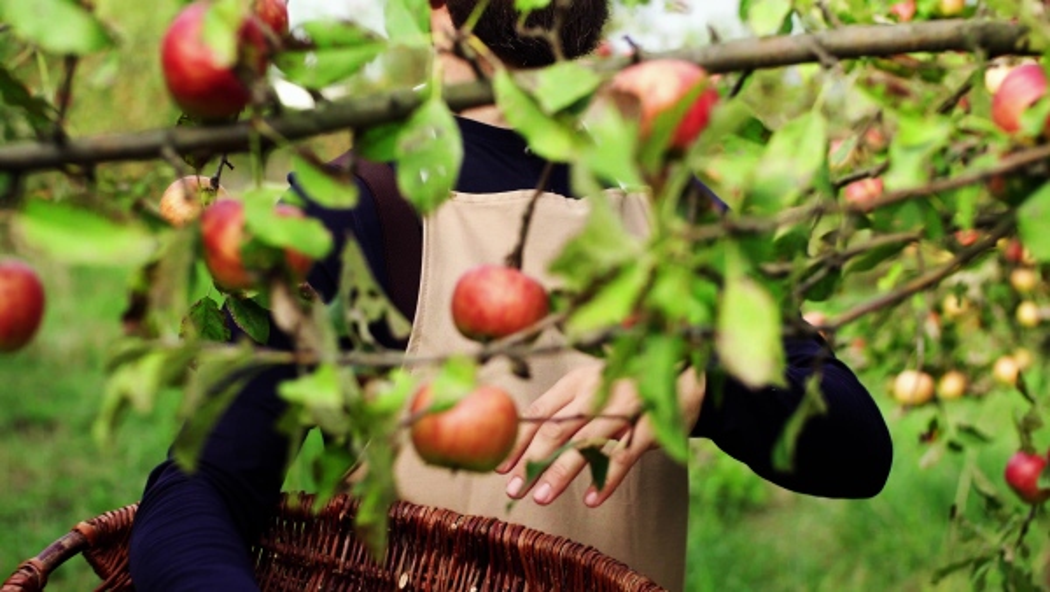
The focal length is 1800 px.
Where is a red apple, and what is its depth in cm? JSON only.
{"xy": [233, 240], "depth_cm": 125.0}
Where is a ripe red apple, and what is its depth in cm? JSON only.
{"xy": [667, 95], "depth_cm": 125.9}
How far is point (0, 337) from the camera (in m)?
1.275
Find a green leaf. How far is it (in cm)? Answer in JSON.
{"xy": [83, 235], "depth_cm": 116.9}
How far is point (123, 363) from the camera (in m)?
1.187
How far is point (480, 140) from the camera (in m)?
2.208
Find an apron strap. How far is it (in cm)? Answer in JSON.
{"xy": [396, 235], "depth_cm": 203.6}
